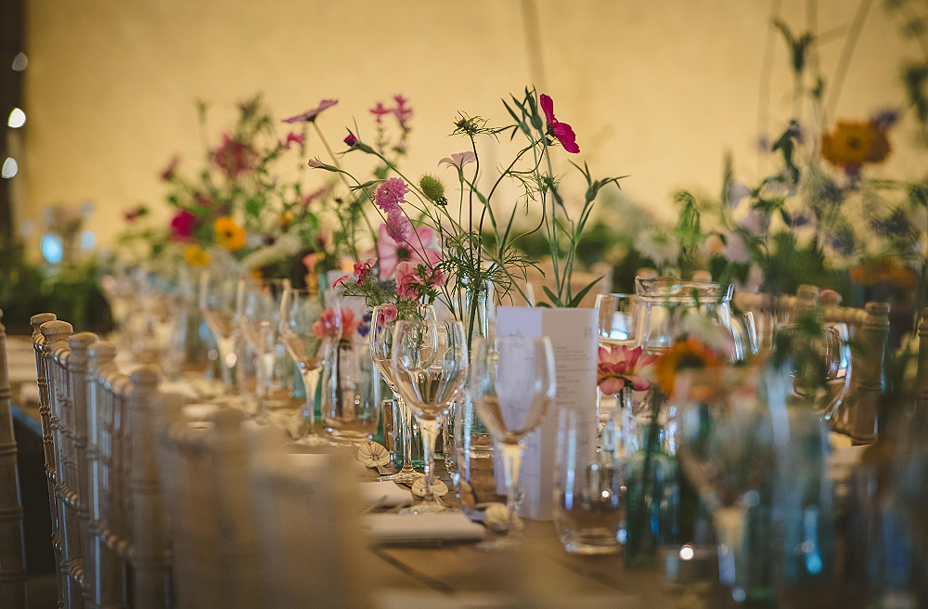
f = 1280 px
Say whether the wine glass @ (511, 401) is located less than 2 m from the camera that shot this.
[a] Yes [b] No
[a]

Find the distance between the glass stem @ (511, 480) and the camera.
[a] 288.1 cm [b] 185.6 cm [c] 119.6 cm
[c]

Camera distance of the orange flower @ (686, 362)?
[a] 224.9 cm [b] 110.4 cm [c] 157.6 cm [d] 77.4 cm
[b]

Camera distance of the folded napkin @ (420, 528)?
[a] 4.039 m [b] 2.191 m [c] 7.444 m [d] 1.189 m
[d]

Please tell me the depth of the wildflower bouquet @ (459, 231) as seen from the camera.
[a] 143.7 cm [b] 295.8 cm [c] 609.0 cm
[a]

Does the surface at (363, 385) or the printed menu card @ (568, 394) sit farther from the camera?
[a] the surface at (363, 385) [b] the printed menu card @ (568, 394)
[a]

